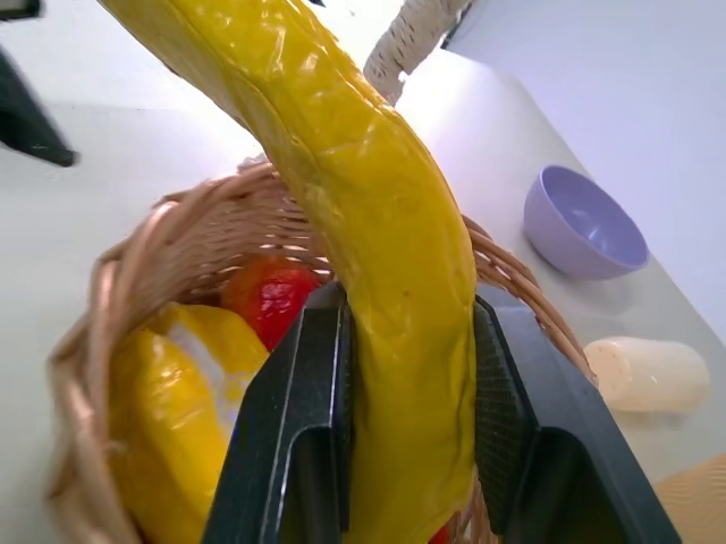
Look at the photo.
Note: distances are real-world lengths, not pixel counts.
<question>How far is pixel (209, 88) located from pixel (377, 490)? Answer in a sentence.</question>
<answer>A string stretched from pixel (209, 88) to pixel (377, 490) would measure 7.8 centimeters.</answer>
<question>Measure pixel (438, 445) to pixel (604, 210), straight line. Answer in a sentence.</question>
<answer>The segment joining pixel (438, 445) and pixel (604, 210) has a length of 51.0 centimeters.</answer>
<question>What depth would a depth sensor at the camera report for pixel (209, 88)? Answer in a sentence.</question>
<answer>The camera is separated from pixel (209, 88) by 8.4 centimeters.</answer>
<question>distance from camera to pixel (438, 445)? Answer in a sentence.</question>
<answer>In this image, the depth of pixel (438, 445) is roughly 7.3 centimeters.</answer>
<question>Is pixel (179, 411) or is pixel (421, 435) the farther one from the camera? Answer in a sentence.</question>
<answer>Comparing how far pixel (179, 411) and pixel (421, 435) are from the camera, the farther is pixel (179, 411).</answer>
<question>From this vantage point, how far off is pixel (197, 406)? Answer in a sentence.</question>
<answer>The distance from the camera to pixel (197, 406) is 14.9 centimeters.</answer>
